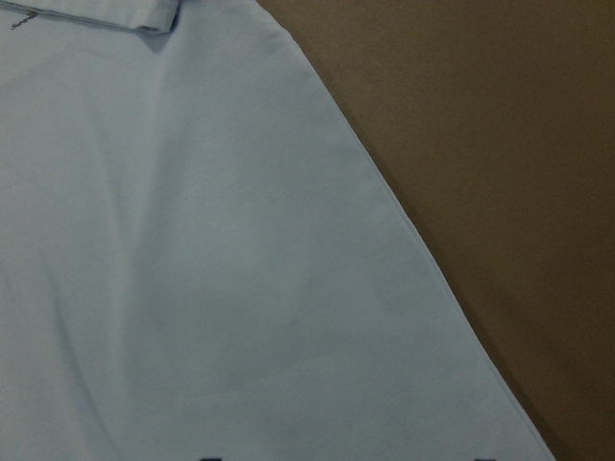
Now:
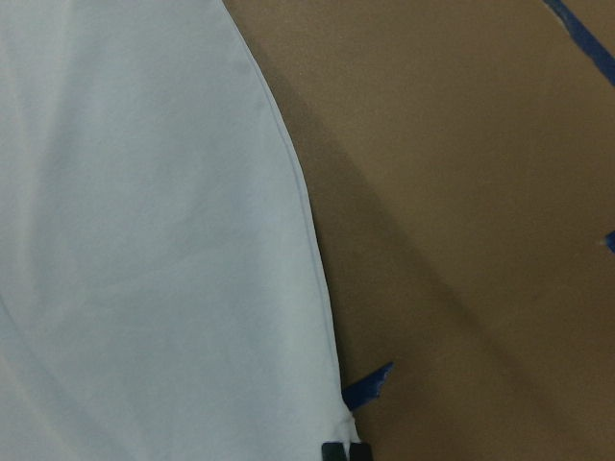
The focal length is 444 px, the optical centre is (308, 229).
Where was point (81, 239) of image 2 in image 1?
[177, 341]
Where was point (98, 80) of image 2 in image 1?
[191, 165]
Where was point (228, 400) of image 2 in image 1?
out of view
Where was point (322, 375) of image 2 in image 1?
out of view
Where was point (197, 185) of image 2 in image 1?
[302, 283]
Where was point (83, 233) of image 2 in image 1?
[179, 334]
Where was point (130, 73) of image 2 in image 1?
[224, 157]
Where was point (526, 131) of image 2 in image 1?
out of view
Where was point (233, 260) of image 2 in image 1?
[347, 372]
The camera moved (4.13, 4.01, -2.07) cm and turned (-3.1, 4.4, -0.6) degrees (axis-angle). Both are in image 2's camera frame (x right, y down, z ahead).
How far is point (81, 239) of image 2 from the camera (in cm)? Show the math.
Match in image 1: (177, 341)
Lens distortion: small
Without the rotation = (177, 341) rotated by (3.1, -4.4, 0.6) degrees = (140, 317)
Shift in y = 317 - 239 = 78 px
Pixels from centre = 317 - 229 = 88 px
Depth = (focal length * move down - pixels from centre * move ahead) / shift = (444 * 4.01 - 88 * (-2.07)) / 78 = (1780.44 - (-182.16)) / 78 = 1962.6 / 78 = 25.2 cm
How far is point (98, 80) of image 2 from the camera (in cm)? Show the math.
Match in image 1: (191, 165)
Lens distortion: small
Without the rotation = (191, 165) rotated by (3.1, -4.4, 0.6) degrees = (153, 137)
Shift in y = 137 - 80 = 57 px
Pixels from centre = 137 - 229 = -92 px
Depth = (focal length * move down - pixels from centre * move ahead) / shift = (444 * 4.01 - (-92) * (-2.07)) / 57 = (1780.44 - 190.44) / 57 = 1590 / 57 = 27.9 cm
